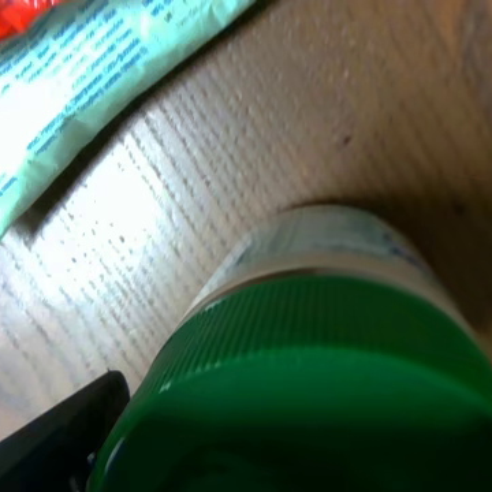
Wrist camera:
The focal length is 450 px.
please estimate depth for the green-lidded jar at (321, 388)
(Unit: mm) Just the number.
58
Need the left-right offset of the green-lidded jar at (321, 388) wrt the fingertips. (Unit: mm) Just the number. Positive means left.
-3
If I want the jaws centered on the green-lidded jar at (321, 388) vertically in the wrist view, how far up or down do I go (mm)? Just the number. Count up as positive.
30
